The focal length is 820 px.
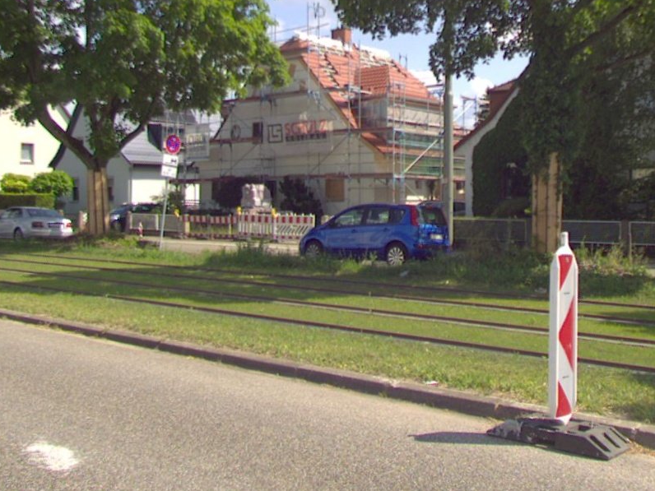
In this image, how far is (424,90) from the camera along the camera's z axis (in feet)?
153

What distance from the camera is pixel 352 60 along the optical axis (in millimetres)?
43714

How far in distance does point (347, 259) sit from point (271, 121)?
21392mm

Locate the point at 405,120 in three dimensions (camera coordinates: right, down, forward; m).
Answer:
(3.43, -5.35, 35.69)

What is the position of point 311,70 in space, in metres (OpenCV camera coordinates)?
(-0.76, -8.34, 39.75)

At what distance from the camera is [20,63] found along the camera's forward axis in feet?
87.3

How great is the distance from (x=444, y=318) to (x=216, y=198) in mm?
30747

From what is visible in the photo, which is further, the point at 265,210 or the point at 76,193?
the point at 76,193

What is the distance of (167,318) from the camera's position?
11.0 meters

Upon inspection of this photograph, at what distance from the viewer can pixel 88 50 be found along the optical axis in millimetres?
26898

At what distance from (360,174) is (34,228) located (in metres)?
14.3

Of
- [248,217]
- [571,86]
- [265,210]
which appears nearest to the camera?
[571,86]

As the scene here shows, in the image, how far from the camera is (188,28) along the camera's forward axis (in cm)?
2851

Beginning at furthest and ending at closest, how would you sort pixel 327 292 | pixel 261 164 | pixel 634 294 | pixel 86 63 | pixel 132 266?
pixel 261 164
pixel 86 63
pixel 132 266
pixel 327 292
pixel 634 294

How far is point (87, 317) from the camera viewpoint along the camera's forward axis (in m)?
10.3

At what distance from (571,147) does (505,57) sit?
5.55 meters

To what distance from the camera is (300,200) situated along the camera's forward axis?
38061 millimetres

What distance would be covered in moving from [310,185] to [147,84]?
13.4m

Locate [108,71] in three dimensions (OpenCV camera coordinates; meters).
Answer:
(-6.52, -5.04, 24.36)

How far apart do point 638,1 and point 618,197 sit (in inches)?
378

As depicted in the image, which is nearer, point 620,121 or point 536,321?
point 536,321

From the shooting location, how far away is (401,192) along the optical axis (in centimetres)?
3858

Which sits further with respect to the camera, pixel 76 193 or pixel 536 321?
pixel 76 193
